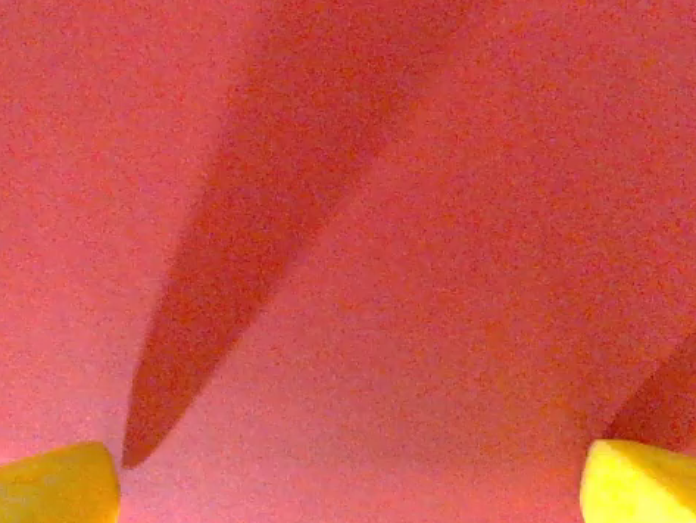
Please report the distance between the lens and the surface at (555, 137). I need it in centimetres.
7.6 cm
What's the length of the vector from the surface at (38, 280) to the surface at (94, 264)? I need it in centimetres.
0.9 cm
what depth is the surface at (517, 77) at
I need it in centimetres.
7.3 cm
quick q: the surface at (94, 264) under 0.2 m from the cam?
Yes
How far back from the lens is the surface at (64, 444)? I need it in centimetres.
9.5 cm
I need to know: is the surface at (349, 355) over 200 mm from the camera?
No
